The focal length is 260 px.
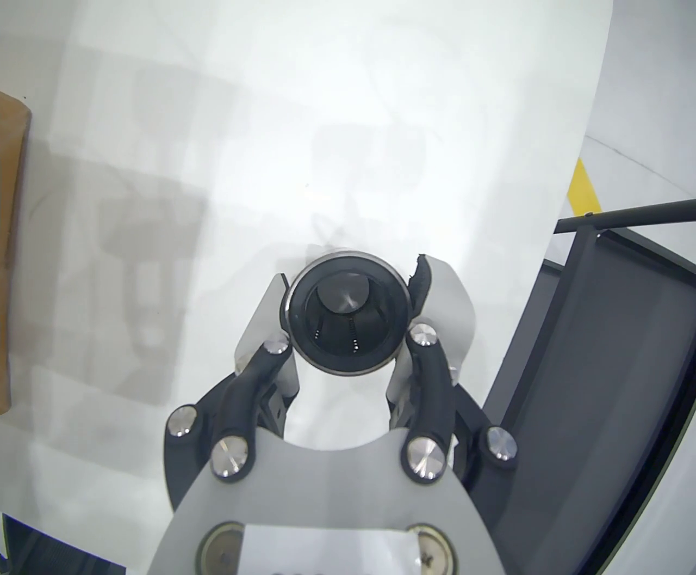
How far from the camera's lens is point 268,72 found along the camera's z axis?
151 mm

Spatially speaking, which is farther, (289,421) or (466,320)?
(289,421)

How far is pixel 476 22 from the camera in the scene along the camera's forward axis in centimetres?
14.9

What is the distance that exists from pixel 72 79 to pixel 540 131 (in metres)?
0.309

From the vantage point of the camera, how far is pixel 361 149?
15.8 centimetres

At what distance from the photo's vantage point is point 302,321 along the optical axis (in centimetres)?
10.4

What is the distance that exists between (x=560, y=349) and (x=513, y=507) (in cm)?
29.6

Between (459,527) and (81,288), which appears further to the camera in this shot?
(81,288)

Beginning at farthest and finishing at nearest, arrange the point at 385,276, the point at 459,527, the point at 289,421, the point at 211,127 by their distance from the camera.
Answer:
the point at 289,421
the point at 211,127
the point at 385,276
the point at 459,527

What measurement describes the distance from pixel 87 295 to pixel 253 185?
138 mm

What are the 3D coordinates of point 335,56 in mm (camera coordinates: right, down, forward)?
(-4, -135, 150)

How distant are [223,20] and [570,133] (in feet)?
0.768

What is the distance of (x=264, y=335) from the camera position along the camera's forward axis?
9.4cm

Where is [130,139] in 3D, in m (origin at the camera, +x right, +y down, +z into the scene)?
(-0.134, -0.089, 0.155)

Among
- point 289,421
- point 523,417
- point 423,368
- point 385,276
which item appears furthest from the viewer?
point 523,417

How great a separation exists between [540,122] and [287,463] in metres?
0.226

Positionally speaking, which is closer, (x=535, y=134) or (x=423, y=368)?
(x=423, y=368)

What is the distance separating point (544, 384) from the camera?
0.403 meters

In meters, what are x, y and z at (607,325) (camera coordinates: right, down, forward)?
(0.444, 0.077, 0.399)

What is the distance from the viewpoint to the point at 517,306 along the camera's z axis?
17.3 centimetres

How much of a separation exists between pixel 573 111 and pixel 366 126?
14.1 cm

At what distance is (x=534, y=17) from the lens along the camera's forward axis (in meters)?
0.149

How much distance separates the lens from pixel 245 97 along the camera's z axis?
0.153 m
